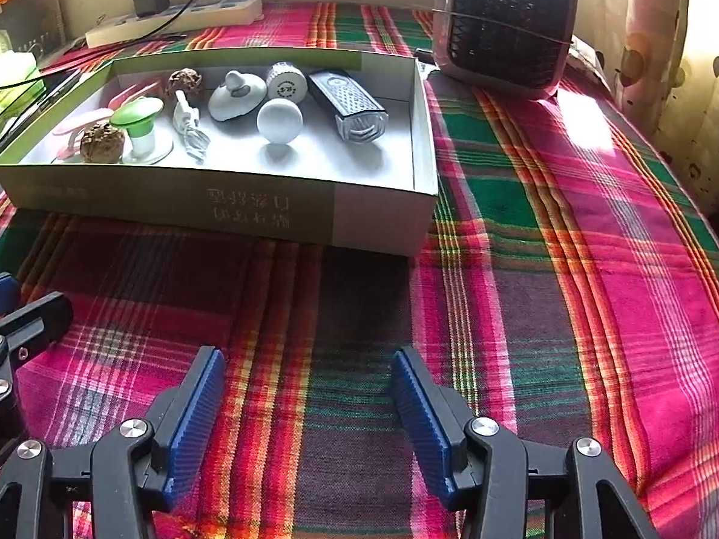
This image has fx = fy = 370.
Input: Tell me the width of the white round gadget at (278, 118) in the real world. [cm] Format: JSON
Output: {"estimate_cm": 2.6}
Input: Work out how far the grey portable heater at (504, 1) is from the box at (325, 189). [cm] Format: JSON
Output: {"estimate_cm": 22.8}
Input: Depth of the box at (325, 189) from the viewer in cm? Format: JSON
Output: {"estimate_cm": 13.5}
